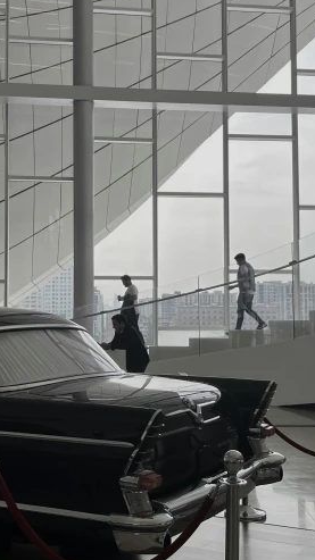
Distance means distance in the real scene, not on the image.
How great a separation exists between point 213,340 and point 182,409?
790cm

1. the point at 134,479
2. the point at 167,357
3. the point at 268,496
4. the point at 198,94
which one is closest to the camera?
the point at 134,479

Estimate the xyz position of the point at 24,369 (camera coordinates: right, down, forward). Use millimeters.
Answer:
(-820, 553, 4741)

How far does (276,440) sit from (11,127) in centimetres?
899

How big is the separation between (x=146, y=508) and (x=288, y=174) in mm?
13173

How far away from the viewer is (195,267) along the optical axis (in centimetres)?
1582

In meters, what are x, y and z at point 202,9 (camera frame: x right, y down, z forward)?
(0.97, -5.75, 16.33)

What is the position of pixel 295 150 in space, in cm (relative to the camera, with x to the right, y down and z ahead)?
(289, -273, 1624)

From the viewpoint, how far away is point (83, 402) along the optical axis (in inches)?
160

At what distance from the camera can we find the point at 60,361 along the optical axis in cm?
503

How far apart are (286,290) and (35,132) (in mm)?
6764

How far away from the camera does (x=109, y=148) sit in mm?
16005

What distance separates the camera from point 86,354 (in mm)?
5311

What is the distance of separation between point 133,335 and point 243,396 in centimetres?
584

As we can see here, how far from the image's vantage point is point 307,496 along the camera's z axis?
6898mm

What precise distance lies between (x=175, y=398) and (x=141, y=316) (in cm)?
790

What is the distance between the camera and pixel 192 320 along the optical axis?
12481mm

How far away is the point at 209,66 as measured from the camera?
1611cm

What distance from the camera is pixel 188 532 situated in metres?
3.44

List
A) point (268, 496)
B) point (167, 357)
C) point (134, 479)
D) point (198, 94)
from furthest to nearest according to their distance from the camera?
point (198, 94), point (167, 357), point (268, 496), point (134, 479)

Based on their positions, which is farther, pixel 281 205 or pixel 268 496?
pixel 281 205

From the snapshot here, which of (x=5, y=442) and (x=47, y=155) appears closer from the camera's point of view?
(x=5, y=442)
